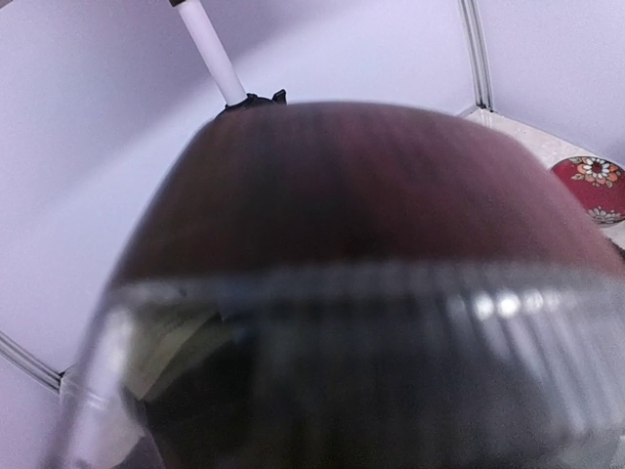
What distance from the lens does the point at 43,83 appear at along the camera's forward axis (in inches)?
14.00

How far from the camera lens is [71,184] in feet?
1.464

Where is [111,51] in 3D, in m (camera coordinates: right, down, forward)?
(-0.287, -0.261, 0.384)

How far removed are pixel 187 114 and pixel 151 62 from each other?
0.101 meters

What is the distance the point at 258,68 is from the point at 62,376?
2.403 feet

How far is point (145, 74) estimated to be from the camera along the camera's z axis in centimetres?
42.4

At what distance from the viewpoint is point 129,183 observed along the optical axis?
1.613 ft

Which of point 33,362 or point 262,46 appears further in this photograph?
point 33,362

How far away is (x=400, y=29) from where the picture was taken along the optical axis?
55.8cm

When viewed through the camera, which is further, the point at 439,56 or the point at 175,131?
the point at 439,56

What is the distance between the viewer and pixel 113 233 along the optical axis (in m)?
0.515

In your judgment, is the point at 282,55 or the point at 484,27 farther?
the point at 484,27

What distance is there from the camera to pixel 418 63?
2.000 ft

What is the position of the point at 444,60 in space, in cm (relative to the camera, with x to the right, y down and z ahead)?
(27.9, -37.1, 63.2)

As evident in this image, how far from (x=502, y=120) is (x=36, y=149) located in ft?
2.818

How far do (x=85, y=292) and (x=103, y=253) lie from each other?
9.5 cm

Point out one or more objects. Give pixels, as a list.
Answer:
- metronome (361, 196)

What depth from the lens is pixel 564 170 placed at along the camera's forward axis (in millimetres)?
452
